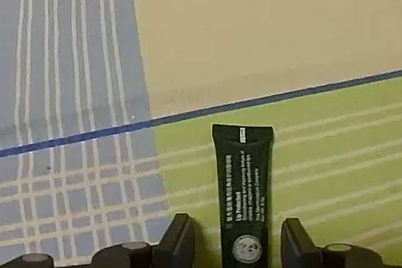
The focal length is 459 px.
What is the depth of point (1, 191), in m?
0.17
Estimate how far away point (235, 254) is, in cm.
16.0
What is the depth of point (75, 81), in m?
0.20
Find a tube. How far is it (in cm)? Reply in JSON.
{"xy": [242, 217], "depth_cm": 16.7}
